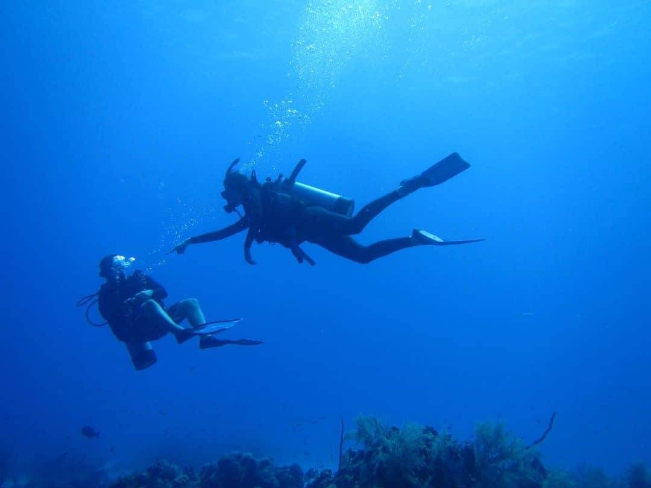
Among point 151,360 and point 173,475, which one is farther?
point 173,475

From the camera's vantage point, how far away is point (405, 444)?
6664 mm

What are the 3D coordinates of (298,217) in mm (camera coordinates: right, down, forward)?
(-431, -422, 6434)

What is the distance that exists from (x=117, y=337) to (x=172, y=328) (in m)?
1.56

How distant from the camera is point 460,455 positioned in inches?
273

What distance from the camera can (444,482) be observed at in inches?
253

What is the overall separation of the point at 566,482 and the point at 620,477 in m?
10.9

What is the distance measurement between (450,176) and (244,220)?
336 cm

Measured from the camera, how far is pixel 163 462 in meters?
12.2

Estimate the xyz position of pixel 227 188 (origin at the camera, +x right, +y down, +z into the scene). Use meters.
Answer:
(-1.66, -0.95, 6.95)

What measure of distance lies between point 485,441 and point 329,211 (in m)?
4.94

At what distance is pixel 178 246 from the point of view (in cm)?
730

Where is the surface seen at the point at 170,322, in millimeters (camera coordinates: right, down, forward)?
(-2433, 1233, 6418)

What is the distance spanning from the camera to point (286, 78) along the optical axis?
149 feet

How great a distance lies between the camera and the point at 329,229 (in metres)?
6.28

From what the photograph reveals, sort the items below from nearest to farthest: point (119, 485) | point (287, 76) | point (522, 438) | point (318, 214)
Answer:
point (318, 214) → point (522, 438) → point (119, 485) → point (287, 76)

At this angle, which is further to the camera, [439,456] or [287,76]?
[287,76]

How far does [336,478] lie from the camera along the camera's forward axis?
24.4 feet

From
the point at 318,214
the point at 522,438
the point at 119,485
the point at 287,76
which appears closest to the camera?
the point at 318,214

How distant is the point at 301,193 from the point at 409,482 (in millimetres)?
4803

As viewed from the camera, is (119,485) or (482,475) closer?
(482,475)

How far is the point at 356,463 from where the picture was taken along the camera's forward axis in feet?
23.9

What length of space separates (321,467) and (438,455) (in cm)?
1916
